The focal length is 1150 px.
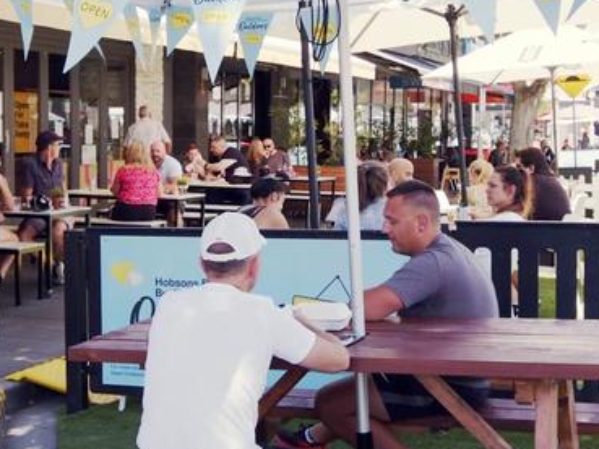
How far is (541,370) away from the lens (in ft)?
12.0

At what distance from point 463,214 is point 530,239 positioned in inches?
150

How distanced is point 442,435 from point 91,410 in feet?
6.51

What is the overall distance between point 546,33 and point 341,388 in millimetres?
8951

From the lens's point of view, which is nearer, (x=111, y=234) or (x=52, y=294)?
(x=111, y=234)

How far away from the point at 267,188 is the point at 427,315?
328 cm

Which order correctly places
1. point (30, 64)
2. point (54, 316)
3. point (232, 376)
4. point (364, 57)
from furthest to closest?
point (364, 57) → point (30, 64) → point (54, 316) → point (232, 376)

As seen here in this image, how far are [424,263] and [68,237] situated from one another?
96.0 inches

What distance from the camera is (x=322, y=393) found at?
15.5ft

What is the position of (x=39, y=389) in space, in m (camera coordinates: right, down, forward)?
(-1.55, 0.99, 6.84)

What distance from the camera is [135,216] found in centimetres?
1121

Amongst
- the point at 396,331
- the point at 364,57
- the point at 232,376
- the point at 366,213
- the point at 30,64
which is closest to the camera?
the point at 232,376

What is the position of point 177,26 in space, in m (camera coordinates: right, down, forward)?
(-0.69, -1.13, 6.49)

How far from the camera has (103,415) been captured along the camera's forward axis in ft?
20.9

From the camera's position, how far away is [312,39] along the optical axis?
5.43m

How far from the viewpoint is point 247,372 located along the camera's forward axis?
3.39 metres

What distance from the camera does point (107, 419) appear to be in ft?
20.7

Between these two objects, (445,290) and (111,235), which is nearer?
(445,290)

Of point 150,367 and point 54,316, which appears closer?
point 150,367

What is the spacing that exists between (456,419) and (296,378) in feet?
1.95

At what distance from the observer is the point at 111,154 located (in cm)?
1892

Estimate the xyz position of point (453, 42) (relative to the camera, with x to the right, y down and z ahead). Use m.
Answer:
(1.59, -1.88, 11.84)

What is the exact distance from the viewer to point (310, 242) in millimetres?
5830
